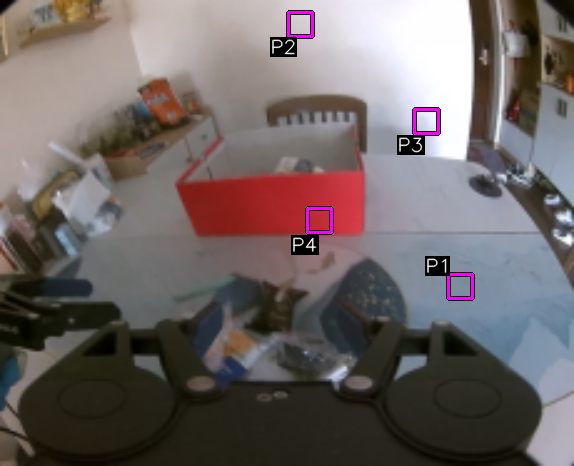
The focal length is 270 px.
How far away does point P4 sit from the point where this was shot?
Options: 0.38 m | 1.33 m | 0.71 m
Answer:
0.38 m
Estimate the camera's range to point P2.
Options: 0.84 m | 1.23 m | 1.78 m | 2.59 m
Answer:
0.84 m
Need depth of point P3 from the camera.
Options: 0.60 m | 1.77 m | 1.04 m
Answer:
1.04 m
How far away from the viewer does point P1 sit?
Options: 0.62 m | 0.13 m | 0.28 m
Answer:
0.28 m
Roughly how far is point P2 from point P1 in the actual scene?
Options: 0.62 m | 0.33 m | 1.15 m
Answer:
1.15 m
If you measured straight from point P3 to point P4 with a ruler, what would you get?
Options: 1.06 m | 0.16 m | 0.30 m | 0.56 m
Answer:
1.06 m
